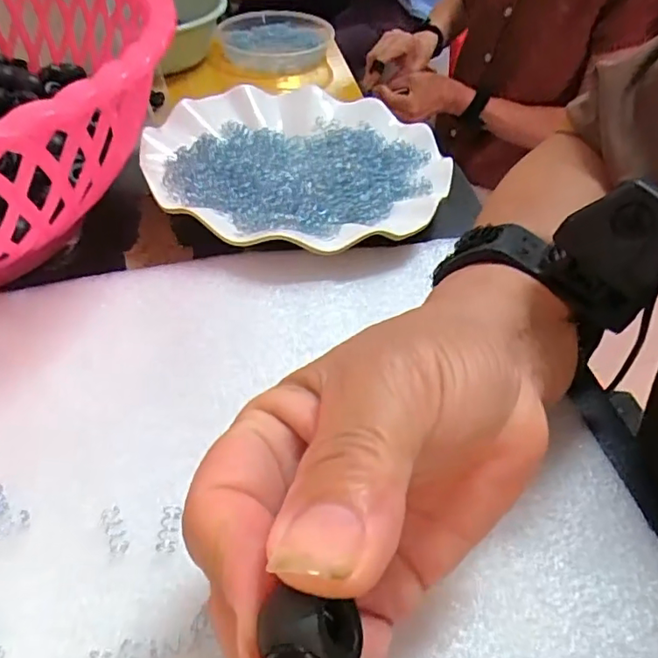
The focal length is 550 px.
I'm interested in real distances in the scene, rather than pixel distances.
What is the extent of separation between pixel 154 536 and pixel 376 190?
0.218m

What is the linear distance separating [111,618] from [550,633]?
5.62 inches

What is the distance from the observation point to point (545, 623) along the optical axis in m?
0.183

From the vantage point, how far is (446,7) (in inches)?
36.53

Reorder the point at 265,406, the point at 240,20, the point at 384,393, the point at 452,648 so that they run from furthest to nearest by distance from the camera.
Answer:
the point at 240,20 > the point at 452,648 > the point at 265,406 > the point at 384,393

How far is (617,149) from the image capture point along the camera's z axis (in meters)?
0.260

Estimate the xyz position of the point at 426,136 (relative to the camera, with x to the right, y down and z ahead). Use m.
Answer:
(0.065, -0.129, 0.369)

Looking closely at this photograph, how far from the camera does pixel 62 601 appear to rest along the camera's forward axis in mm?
179

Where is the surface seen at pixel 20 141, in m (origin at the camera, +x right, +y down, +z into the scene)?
(-0.114, -0.070, 0.204)

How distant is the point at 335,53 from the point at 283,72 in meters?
0.114

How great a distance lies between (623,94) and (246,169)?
0.203m

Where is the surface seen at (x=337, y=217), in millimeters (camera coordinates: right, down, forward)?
(5, -62, 304)

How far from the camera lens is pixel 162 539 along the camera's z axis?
0.630 ft

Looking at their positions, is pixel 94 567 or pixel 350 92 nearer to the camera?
pixel 94 567

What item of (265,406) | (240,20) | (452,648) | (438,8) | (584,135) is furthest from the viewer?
(240,20)

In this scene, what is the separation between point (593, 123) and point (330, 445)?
0.252m

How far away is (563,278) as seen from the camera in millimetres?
191

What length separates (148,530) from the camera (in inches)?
7.64

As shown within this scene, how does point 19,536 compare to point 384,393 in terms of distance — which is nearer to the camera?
point 384,393

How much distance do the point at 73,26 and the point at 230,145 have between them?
123 millimetres

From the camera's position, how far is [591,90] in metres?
0.280

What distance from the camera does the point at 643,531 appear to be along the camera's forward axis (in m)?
0.204

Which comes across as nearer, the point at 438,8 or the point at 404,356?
the point at 404,356
